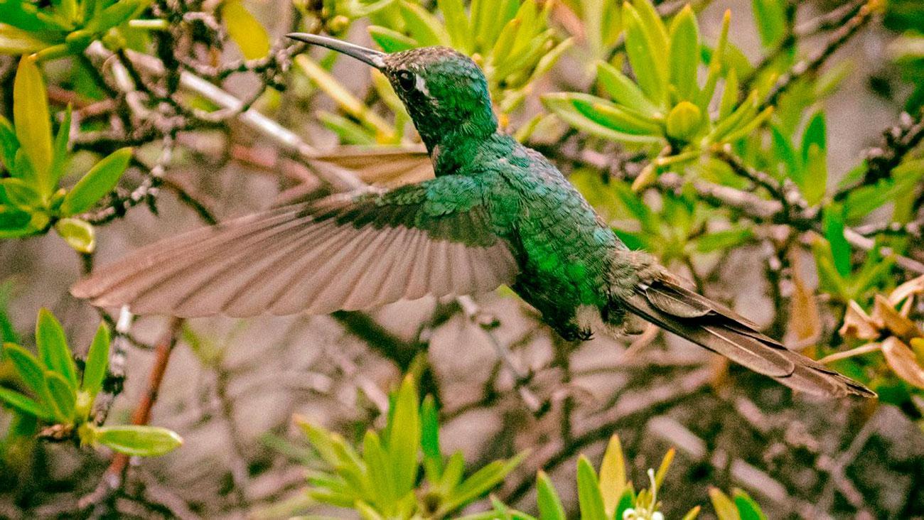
Query: How far away does the green hummingbird at (443, 244) sit from the point where this was shot in millimetres?
Result: about 139 millimetres
Query: How far apart, point to point, are the surface at (266, 266) and the green hummingbird at (443, 244) in millimetres?
Result: about 23 millimetres
Query: Which is more close to camera, the surface at (266, 266) or the surface at (813, 155)?
Result: the surface at (266, 266)
Query: For the log: distance between the surface at (813, 155) and the surface at (776, 236) in millimetres?
Result: about 23 millimetres
Query: How far does the surface at (77, 417) lie from the point of view of this shot in millimetres?
Result: about 137 millimetres
